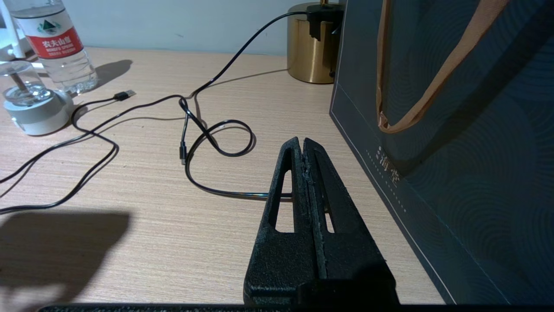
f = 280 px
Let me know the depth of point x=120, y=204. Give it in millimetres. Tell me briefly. Along the camera's viewing axis, point x=120, y=204 is 287 mm out.
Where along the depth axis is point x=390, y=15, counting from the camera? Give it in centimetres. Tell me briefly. Looking through the camera, point x=390, y=15 is about 22.0 cm away.
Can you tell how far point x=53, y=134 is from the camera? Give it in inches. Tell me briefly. Point x=53, y=134 appears at a camera distance of 14.8 in.
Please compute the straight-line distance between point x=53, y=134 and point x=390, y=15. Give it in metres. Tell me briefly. The straight-line distance between point x=53, y=134 and point x=390, y=15 is 0.437 m.
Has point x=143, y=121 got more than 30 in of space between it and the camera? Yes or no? no
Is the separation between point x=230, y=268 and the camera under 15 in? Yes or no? yes
